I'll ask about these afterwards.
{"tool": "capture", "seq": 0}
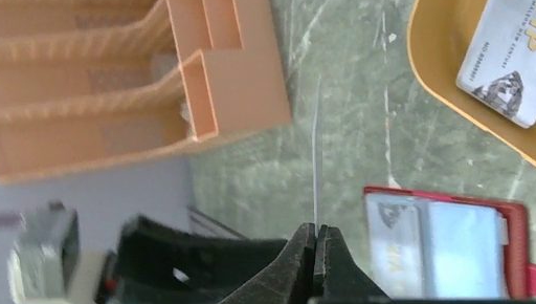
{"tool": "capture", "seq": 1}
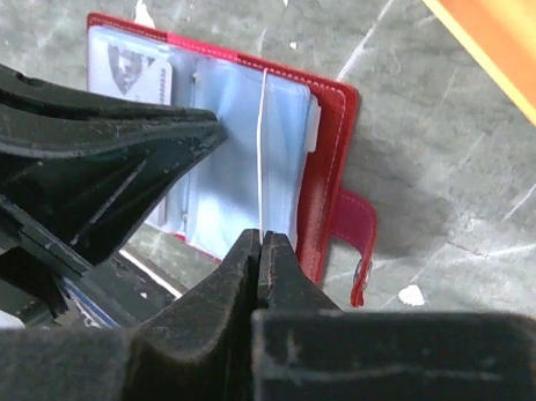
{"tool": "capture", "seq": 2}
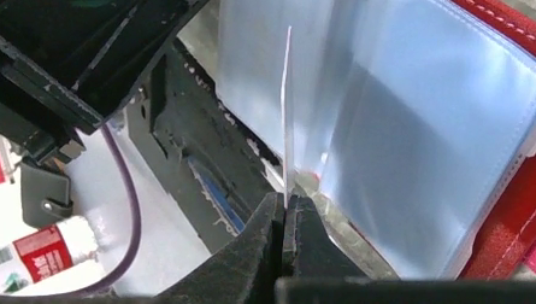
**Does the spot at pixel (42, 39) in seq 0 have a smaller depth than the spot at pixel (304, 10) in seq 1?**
Nope.

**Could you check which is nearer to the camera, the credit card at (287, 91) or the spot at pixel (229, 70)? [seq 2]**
The credit card at (287, 91).

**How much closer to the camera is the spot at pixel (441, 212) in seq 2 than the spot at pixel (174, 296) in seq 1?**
14.0 cm.

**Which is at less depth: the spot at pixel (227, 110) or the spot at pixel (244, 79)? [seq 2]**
The spot at pixel (244, 79).

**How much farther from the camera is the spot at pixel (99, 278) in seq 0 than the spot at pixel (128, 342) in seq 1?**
28.2 cm.

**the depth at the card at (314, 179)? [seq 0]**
48.7 cm.

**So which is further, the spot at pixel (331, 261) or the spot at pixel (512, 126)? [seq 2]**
The spot at pixel (512, 126).

